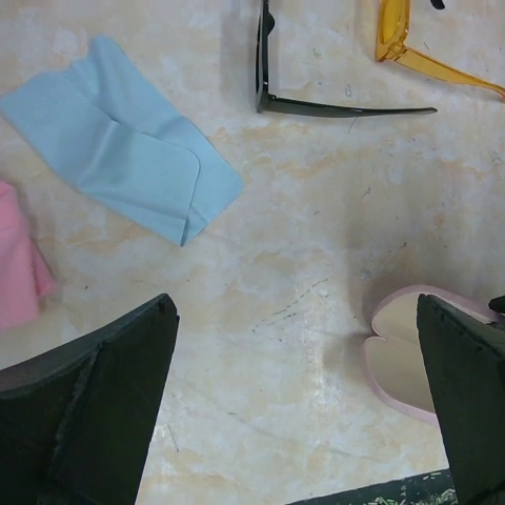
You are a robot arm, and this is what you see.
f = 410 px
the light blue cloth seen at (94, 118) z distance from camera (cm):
26.2
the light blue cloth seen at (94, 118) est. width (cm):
8.4
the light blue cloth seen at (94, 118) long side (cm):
13.6
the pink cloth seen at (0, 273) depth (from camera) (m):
0.221
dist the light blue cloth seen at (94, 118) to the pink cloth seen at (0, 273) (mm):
110
